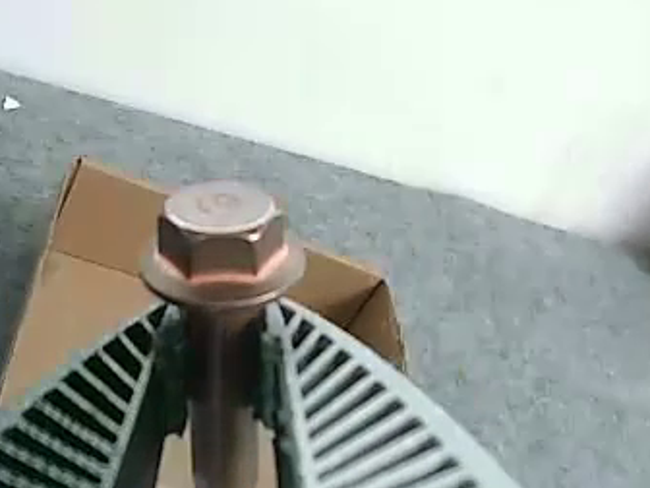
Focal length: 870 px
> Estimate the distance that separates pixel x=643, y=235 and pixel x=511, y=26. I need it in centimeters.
23.5 cm
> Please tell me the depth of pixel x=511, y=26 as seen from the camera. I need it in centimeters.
53.9 cm
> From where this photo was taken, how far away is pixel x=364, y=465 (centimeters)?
9.6 cm
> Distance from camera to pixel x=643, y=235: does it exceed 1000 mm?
no
